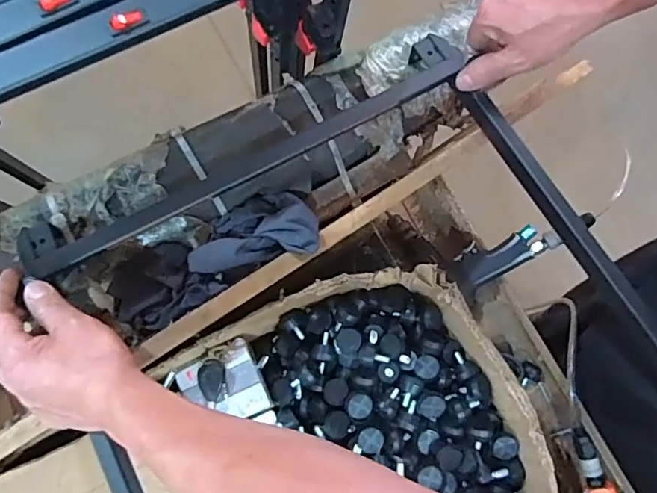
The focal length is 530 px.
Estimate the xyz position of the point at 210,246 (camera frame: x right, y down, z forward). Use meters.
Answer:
(-0.121, 0.000, 0.545)

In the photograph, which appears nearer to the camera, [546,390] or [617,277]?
[617,277]

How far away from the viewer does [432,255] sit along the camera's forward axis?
761mm

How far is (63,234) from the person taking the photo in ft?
1.809

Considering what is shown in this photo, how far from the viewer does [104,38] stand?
40.0 cm

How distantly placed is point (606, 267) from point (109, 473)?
48.7cm

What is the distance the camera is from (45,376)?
400 mm

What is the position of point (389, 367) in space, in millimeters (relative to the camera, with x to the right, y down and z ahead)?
(68, 136, 589)

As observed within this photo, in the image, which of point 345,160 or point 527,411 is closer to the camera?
point 527,411

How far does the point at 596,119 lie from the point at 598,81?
12.8cm

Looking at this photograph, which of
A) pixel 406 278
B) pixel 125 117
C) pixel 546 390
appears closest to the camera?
pixel 406 278

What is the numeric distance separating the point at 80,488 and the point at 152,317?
0.179 m

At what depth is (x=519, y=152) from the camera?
0.538 meters

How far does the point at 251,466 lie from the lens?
0.323 m

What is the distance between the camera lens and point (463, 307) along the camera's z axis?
57.0 cm

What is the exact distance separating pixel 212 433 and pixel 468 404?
1.053 ft

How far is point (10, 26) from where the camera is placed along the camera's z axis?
400 millimetres

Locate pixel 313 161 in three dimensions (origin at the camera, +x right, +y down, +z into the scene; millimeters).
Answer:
(-17, -93, 577)

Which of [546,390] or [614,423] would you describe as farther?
[546,390]

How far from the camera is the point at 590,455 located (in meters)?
0.644

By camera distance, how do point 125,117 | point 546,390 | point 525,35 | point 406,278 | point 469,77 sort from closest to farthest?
point 525,35, point 469,77, point 406,278, point 546,390, point 125,117

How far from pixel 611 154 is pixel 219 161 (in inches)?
67.57

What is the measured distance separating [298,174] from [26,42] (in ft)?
0.907
